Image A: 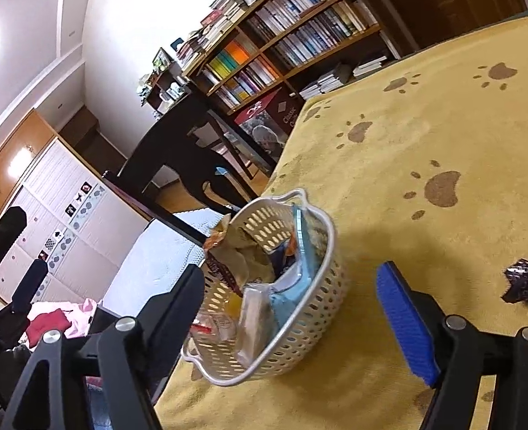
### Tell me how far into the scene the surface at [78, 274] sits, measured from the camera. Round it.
Around 3.3 m.

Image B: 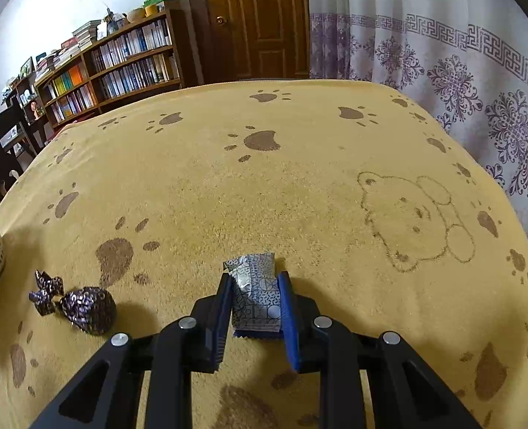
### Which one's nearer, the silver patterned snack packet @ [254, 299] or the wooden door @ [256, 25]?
The silver patterned snack packet.

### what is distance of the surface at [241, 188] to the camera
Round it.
Around 0.2 m.

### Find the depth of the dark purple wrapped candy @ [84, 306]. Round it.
Around 0.1 m.

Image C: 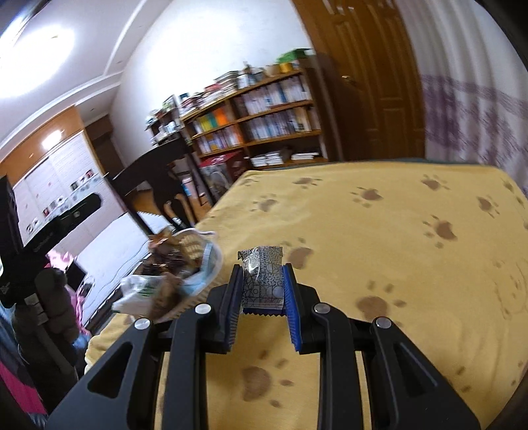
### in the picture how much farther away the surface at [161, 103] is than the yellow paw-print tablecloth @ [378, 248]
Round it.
Around 2.2 m.

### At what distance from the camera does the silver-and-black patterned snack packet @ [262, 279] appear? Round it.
Around 0.1 m.

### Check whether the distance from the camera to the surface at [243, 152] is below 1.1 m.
No.

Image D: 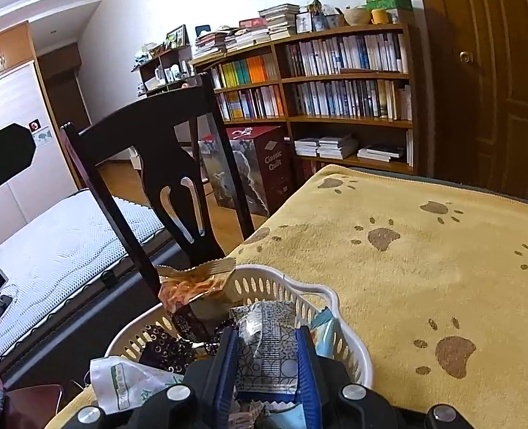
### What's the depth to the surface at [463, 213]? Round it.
Around 0.4 m.

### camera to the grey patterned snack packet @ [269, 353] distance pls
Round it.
Around 0.1 m.

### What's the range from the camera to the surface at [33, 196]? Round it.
Around 2.9 m.

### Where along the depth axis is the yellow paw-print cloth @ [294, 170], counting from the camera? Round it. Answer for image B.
Around 0.2 m.

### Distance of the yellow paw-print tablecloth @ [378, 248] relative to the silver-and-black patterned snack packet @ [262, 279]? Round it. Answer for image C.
Around 0.2 m.

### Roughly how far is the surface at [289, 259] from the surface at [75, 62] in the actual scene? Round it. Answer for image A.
Around 4.7 m.

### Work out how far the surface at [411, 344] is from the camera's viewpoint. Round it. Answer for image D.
Around 0.2 m.

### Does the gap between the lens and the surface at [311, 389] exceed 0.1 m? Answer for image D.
No.

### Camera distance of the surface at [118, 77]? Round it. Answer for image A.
Around 3.2 m.

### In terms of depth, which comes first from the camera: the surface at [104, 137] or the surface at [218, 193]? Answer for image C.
The surface at [218, 193].

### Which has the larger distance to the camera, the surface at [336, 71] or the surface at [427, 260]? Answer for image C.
The surface at [336, 71].

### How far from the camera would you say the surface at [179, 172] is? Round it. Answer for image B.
Around 0.2 m.

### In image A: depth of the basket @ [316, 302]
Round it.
Around 0.2 m.

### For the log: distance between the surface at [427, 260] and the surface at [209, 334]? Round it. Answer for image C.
Around 0.3 m.

